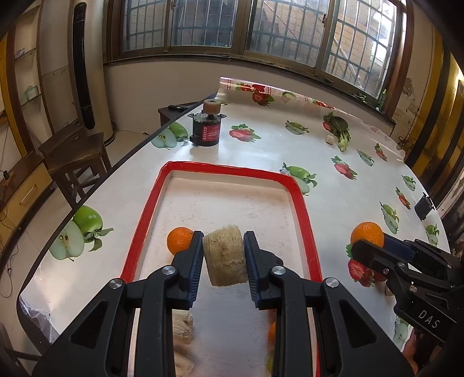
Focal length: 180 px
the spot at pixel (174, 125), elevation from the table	2.4cm
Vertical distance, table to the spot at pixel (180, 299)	11.5cm
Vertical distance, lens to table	19.7cm
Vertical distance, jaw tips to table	7.9cm
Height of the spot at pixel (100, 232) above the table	0.0cm
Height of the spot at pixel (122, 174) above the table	1.8cm
